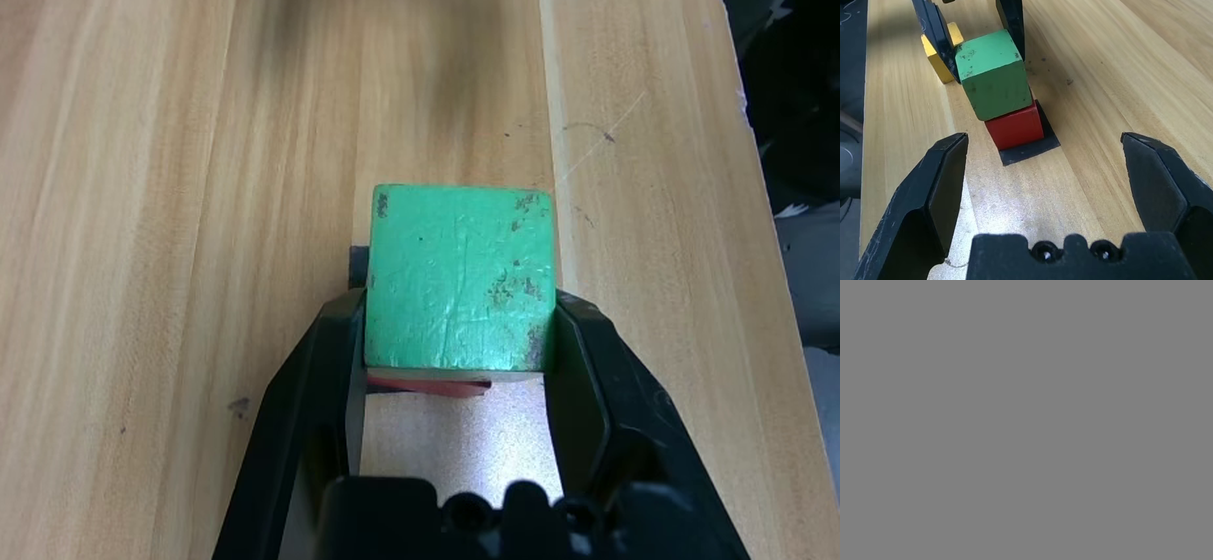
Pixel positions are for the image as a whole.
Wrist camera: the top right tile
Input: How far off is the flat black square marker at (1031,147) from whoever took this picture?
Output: 8.8 inches
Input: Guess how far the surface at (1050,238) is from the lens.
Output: 7.1 inches
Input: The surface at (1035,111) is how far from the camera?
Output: 7.9 inches
